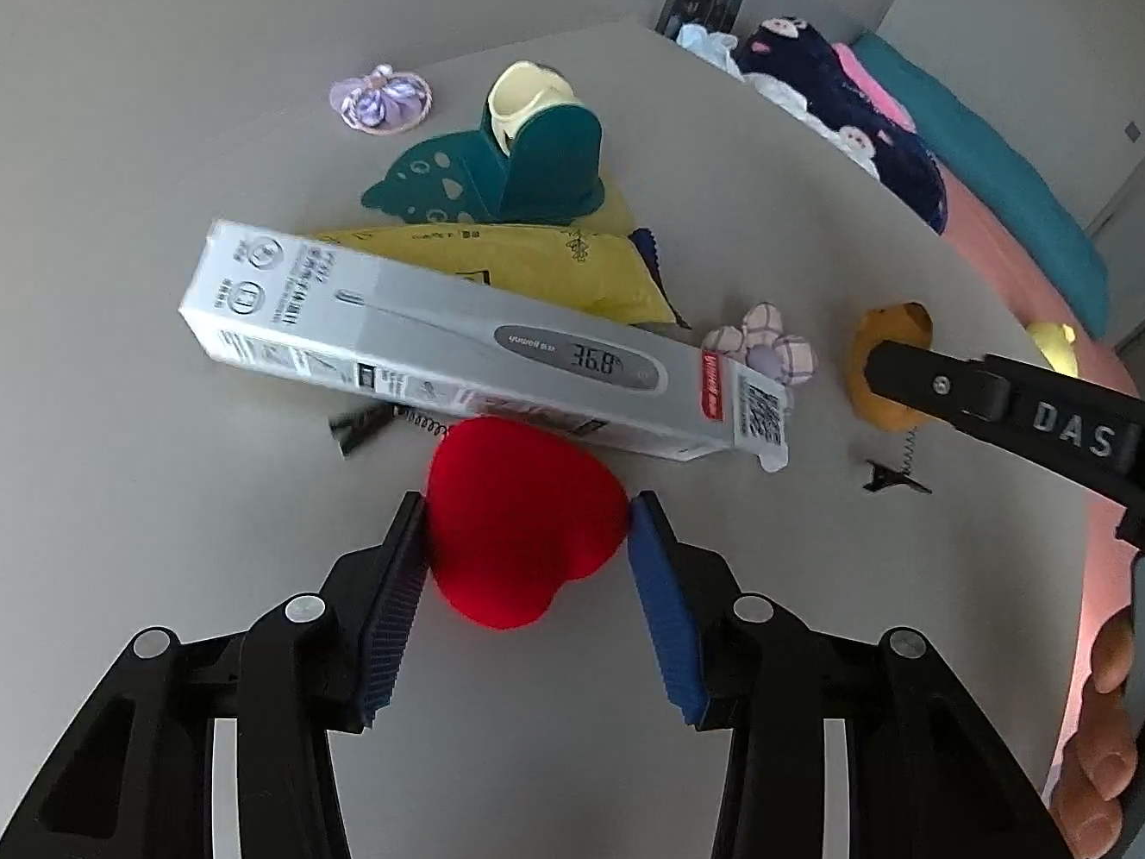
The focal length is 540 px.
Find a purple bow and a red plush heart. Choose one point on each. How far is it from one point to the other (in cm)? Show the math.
Purple bow: pixel (379, 95), depth ≈ 20.0 cm
Red plush heart: pixel (522, 522), depth ≈ 10.8 cm
Difference across the image ≈ 16.9 cm
Depth difference = 20.0 − 10.8 = 9.2 cm
Total distance = √(difference across the image² + depth difference²) = √(16.9² + 9.2²) = 19.2 cm
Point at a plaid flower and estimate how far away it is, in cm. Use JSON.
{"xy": [767, 349], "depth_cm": 16.5}
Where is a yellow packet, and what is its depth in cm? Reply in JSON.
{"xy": [522, 263], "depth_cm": 15.7}
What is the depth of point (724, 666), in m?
0.068
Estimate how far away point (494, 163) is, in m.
0.182
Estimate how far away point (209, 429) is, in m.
0.131
